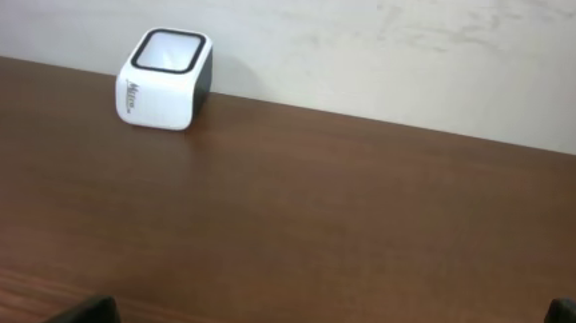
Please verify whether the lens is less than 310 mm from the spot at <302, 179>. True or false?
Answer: false
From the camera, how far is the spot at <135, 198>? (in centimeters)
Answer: about 41.4 cm
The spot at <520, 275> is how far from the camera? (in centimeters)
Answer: about 35.9 cm
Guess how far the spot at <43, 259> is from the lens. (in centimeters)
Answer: about 33.9 cm
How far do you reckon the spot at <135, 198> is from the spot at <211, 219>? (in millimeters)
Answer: about 77 mm
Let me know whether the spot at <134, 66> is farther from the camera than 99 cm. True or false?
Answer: false
